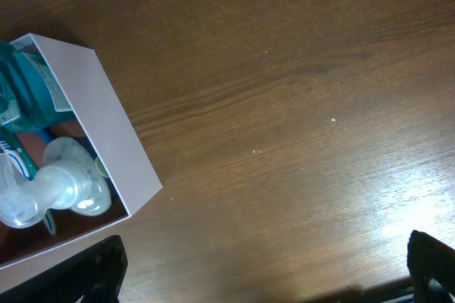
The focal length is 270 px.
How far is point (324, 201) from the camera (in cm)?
36.5
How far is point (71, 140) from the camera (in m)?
0.257
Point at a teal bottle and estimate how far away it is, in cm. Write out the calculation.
Pixel: (29, 106)
Opposite edges: (31, 54), (31, 130)
Apparent size = 130 - 54 = 76 px
True size: about 6.8 cm
Distance = focal length * true size / apparent size = 270 * 6.8 / 76 = 24.2 cm
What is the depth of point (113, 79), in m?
0.338
